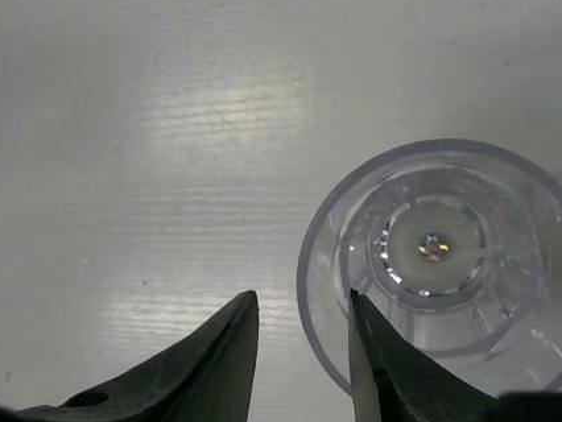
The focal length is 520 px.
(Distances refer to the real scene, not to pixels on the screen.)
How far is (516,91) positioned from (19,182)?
0.244m

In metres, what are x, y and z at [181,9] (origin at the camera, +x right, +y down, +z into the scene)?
(-0.045, -0.092, 0.247)

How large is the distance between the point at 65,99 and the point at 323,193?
13.7cm

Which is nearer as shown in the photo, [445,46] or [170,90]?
[445,46]

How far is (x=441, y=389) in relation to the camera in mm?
77

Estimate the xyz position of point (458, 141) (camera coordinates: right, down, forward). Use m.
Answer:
(0.077, -0.030, 0.220)

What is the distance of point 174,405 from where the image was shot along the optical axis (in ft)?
0.244

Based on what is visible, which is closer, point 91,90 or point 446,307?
point 446,307

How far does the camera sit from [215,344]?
103 millimetres

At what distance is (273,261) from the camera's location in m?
0.245

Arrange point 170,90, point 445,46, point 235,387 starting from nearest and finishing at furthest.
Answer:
point 235,387 → point 445,46 → point 170,90

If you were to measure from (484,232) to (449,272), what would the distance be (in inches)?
0.88

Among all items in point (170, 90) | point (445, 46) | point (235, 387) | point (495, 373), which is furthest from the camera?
point (170, 90)

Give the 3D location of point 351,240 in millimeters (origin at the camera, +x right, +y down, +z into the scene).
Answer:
(29, 12, 209)

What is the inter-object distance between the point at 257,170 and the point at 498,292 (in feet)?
0.388

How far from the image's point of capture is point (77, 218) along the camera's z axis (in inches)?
10.58

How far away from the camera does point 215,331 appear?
0.112 meters

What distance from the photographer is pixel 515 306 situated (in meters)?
0.193

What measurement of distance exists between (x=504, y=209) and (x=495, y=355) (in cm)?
5.7

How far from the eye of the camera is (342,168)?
234mm

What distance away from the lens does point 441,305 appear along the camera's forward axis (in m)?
0.209

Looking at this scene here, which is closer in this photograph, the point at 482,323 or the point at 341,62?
the point at 482,323

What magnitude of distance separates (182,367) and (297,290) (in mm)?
153
